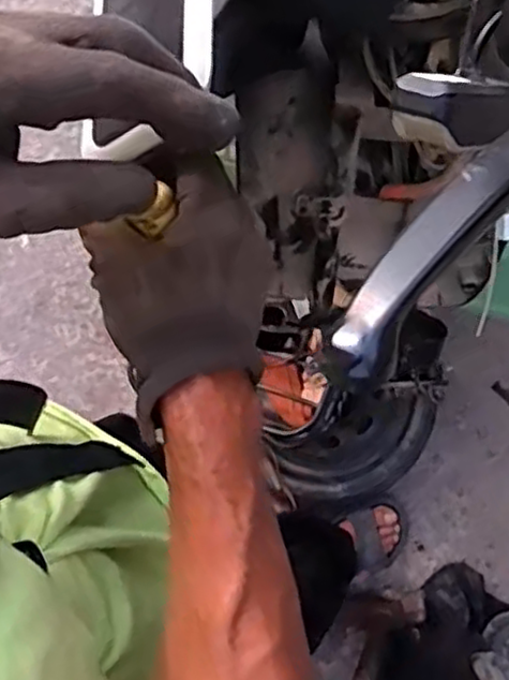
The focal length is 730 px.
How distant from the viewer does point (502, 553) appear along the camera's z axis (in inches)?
50.15

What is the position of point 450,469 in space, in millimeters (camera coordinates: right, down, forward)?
(361, 230, 1315)

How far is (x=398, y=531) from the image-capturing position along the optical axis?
1.27m

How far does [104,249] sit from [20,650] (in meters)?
0.18

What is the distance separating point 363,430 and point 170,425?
95.4 centimetres

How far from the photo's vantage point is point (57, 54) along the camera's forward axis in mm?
271

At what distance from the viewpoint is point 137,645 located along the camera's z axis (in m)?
0.46

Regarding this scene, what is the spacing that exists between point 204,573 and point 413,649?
1013 mm

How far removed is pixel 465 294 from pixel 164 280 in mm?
315

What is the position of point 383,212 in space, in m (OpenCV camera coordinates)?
(0.100, -0.099, 0.545)

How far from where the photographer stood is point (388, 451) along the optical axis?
1.25 metres

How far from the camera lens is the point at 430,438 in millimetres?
1324

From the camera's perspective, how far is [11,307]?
4.894 ft

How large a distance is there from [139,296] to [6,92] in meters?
0.13

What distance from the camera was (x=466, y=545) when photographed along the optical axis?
1289mm

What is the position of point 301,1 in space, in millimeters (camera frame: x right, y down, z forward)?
(25, -172, 357)

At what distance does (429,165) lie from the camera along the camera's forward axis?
18.82 inches
